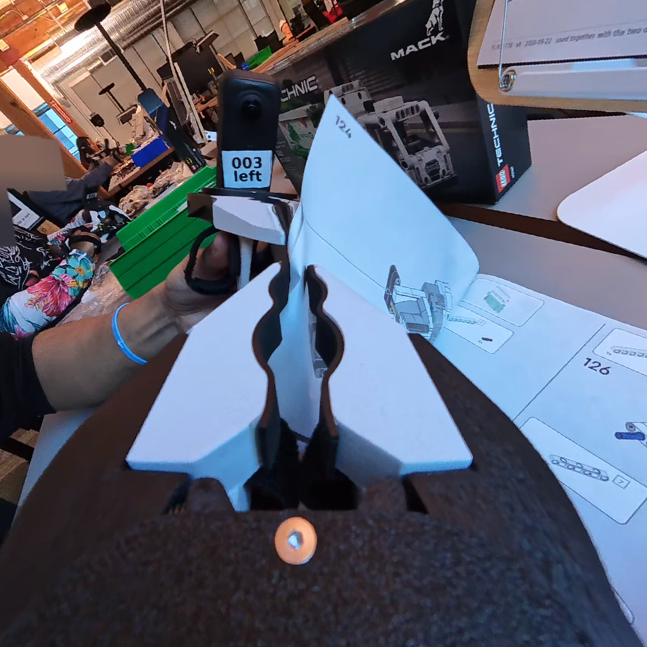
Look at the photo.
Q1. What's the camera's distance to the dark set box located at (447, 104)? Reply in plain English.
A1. Roughly 30.2 cm.

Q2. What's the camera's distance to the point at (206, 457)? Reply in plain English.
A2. Roughly 6.5 cm.

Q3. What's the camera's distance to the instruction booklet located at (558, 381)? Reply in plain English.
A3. Roughly 21.8 cm.

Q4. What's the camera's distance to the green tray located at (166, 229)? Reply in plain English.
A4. Roughly 54.5 cm.

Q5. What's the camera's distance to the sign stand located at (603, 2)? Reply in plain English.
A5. Roughly 17.2 cm.

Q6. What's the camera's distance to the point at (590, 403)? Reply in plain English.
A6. Roughly 20.3 cm.

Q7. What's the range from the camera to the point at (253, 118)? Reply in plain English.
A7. Around 24.4 cm.

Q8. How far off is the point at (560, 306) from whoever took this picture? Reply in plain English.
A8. Around 24.7 cm.

